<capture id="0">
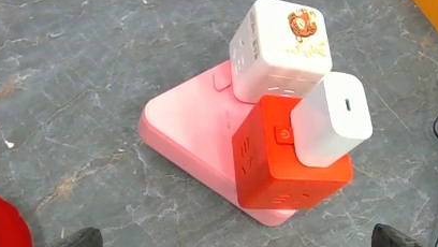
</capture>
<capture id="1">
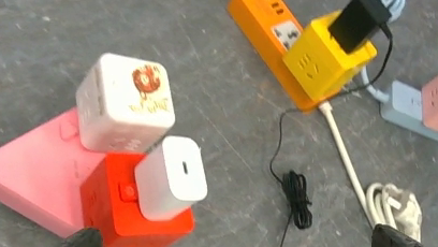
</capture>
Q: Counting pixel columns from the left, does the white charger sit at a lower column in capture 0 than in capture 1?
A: no
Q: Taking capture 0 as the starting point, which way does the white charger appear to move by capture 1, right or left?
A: left
